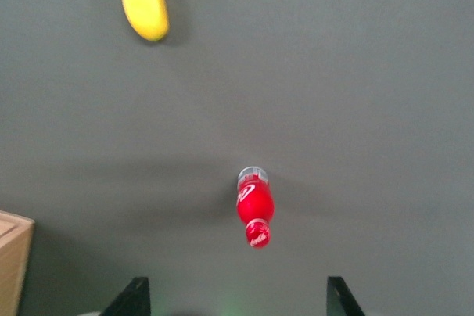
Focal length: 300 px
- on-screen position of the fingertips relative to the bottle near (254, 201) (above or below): Below
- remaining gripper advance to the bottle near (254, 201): 22.3 cm
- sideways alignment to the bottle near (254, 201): Right: 0.9 cm
